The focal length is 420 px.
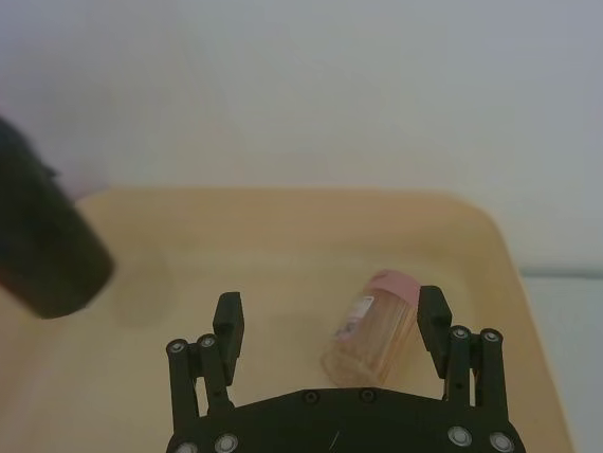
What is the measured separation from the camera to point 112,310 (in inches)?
14.49

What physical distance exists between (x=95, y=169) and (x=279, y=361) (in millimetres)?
230

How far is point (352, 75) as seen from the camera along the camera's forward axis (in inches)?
10.57

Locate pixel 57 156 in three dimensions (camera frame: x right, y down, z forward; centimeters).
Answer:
(-21.1, -6.1, 36.4)

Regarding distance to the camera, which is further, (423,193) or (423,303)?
(423,193)

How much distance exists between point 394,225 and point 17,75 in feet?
1.032

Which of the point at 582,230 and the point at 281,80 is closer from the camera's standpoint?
the point at 281,80

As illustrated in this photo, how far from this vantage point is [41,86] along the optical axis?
318 mm

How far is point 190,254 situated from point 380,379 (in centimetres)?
21.8

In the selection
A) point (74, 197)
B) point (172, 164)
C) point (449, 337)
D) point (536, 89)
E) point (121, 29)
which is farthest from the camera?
point (74, 197)

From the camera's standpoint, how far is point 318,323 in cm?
33.6

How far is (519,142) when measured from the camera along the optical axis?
0.278 metres

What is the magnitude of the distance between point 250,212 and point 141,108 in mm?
119

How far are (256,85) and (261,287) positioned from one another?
0.172 metres

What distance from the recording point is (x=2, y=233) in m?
0.155

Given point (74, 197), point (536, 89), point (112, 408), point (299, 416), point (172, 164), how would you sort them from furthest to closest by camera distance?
point (74, 197) > point (172, 164) > point (112, 408) > point (536, 89) > point (299, 416)

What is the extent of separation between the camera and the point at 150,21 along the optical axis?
27.0 cm

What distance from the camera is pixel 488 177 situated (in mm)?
304

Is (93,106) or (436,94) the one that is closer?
(436,94)

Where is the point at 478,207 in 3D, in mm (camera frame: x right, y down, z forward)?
(139, -14, 320)

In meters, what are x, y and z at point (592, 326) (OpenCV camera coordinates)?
(0.245, 0.084, 0.339)

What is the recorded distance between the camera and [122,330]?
1.161ft
